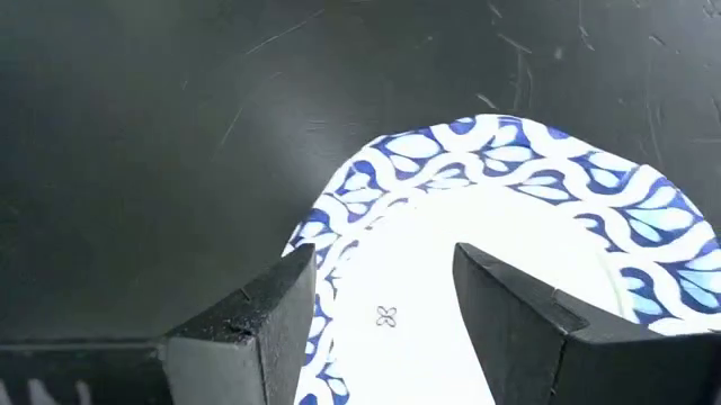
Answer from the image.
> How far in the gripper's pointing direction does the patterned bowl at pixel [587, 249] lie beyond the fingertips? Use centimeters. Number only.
5.1
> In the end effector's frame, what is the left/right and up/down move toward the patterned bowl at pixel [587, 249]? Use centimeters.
right by 9.2; down by 2.2
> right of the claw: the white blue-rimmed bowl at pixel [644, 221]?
yes
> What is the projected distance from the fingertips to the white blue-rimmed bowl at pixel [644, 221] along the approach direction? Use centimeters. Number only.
4.0
